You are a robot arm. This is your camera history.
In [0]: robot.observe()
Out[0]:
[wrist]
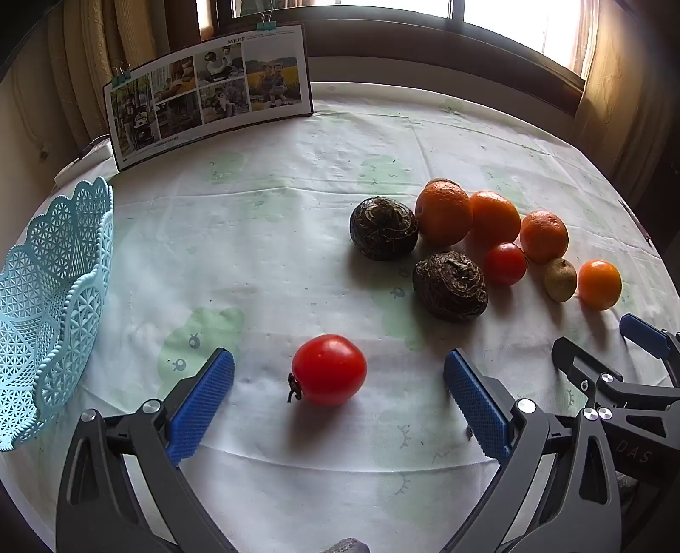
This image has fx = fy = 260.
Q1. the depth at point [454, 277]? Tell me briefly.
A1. Approximately 5 inches.

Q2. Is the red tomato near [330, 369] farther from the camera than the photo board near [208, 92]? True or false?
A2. false

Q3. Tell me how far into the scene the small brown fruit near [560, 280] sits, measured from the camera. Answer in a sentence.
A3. It's roughly 5 inches from the lens.

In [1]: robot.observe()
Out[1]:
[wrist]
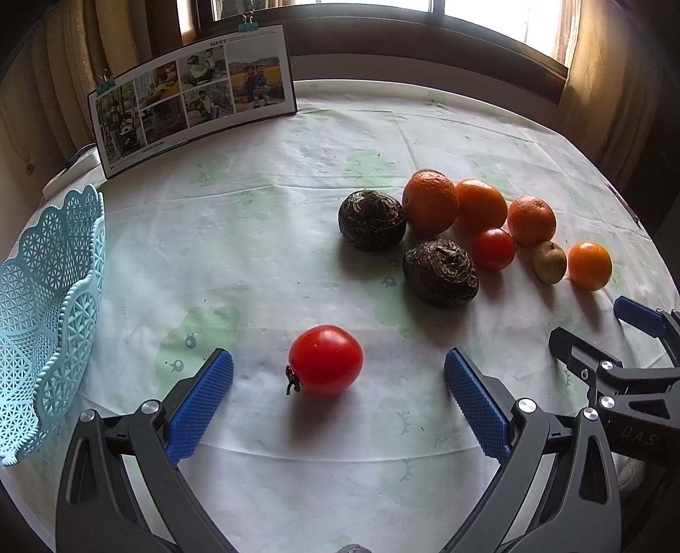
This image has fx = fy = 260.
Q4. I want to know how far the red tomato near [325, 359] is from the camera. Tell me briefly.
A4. Close to 4 inches.

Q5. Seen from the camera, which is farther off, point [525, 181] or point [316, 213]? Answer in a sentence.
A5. It would be point [525, 181].

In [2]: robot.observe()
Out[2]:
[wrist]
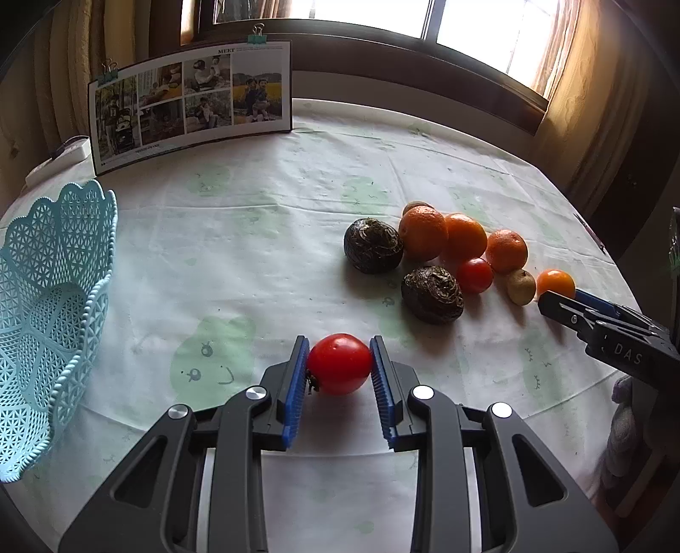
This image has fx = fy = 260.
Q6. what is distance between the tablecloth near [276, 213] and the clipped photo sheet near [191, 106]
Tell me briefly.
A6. About 9 inches, straight-line.

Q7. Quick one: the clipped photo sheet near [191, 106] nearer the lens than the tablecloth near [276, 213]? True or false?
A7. false

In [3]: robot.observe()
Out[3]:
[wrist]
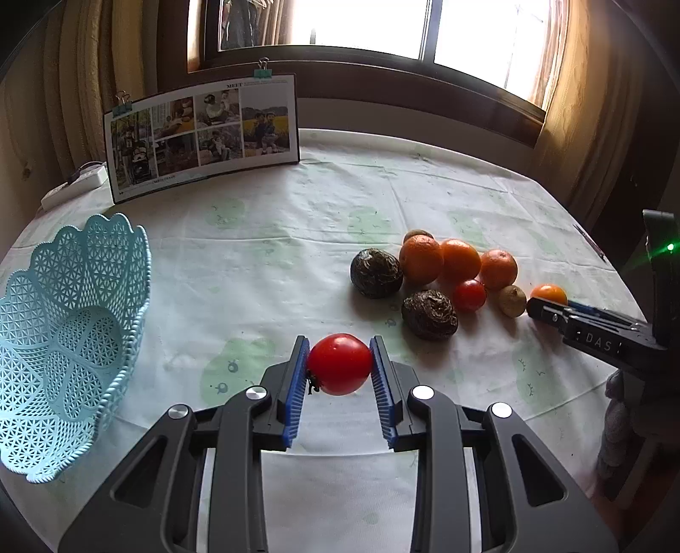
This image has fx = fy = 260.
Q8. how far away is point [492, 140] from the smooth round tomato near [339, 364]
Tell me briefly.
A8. Straight line: 36 inches.

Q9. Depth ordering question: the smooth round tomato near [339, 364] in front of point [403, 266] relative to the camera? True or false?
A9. true

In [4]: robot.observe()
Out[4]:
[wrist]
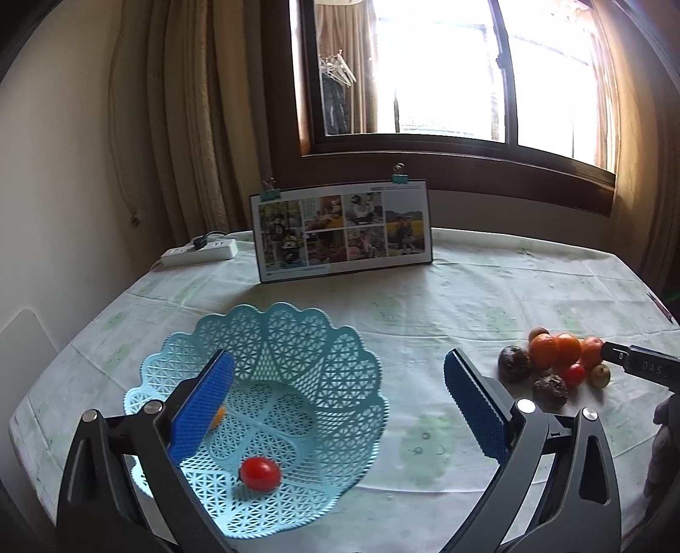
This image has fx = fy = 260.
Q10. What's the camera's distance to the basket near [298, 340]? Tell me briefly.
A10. Roughly 10 inches from the viewpoint.

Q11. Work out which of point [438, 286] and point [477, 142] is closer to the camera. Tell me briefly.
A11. Point [438, 286], by the look of it.

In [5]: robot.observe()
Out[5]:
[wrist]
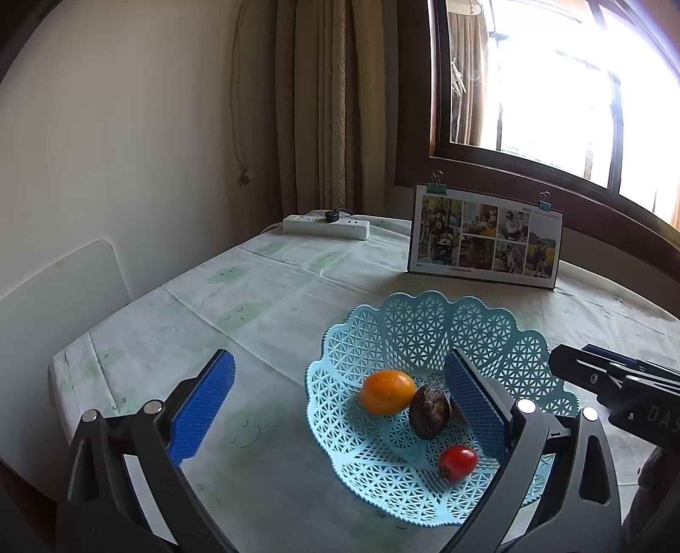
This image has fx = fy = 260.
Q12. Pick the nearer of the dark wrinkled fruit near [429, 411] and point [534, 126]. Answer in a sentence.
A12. It looks like the dark wrinkled fruit near [429, 411] is nearer.

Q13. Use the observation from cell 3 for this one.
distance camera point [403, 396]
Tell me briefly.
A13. Somewhere near 3 inches.

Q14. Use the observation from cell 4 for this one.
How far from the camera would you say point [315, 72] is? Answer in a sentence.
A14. That's 29 inches.

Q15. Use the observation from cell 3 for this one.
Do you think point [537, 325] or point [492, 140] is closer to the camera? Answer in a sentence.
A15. That's point [537, 325].

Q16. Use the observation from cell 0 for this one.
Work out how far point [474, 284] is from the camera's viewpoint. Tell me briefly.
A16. Around 5 inches.

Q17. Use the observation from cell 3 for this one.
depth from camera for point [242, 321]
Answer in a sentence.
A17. It's 7 inches away.

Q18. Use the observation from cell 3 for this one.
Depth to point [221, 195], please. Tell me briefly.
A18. Roughly 11 inches.

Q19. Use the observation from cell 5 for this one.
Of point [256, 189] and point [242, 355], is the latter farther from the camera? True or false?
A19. false

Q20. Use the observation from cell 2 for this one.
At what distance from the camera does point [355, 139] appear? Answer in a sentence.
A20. It's about 13 inches away.

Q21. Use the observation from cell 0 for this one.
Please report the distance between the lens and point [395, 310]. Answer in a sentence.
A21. The depth is 5 inches.

